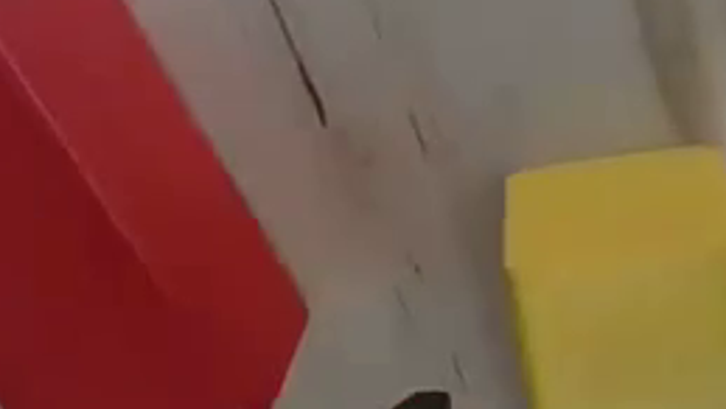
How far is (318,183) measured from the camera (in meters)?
0.133

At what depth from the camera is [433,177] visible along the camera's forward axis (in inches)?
5.10

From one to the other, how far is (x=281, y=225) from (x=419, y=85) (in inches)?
1.16

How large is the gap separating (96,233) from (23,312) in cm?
1.5

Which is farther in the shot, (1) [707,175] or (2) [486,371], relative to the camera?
(2) [486,371]

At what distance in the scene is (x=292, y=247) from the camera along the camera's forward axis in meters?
0.138

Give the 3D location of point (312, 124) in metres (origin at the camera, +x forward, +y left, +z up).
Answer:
(0.129, 0.006, 0.011)

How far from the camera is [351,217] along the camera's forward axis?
0.134 m

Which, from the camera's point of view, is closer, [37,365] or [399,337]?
[37,365]

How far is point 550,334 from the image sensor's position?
104mm

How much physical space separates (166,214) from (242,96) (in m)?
0.021

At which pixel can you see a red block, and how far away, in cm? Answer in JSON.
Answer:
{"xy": [37, 205], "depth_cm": 10.8}

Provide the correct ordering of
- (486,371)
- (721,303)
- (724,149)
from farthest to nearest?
1. (486,371)
2. (724,149)
3. (721,303)

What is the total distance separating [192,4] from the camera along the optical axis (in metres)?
0.126

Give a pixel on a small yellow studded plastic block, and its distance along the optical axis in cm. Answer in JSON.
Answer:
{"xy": [643, 376], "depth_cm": 10.4}

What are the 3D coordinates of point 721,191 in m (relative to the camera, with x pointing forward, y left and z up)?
(0.107, -0.044, 0.002)

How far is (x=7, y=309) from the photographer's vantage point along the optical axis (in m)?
0.115

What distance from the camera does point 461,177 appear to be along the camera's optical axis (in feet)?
0.423

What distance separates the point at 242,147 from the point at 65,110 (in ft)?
0.092
